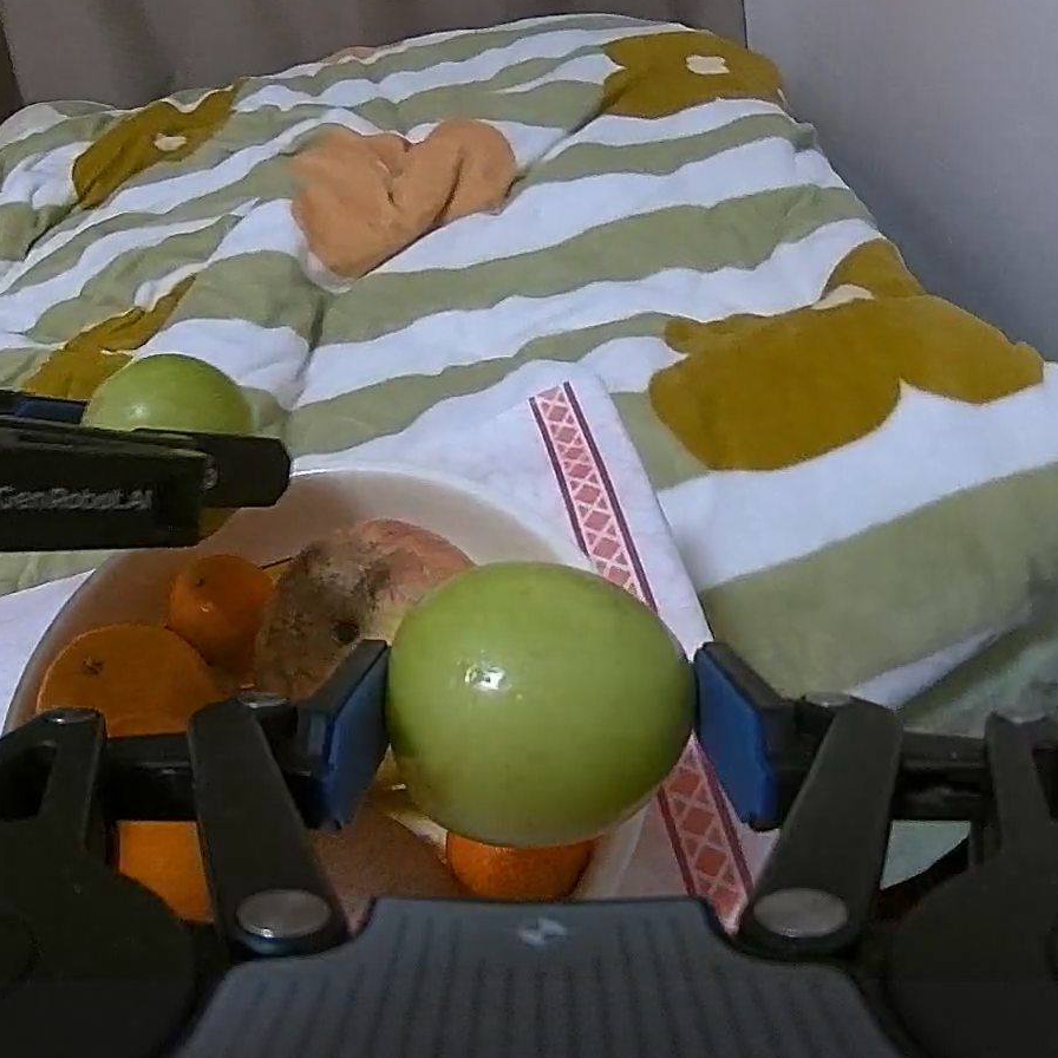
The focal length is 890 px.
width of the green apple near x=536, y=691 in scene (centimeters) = 4.6
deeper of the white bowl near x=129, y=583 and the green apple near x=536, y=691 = white bowl
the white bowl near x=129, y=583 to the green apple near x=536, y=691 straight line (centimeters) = 21.1
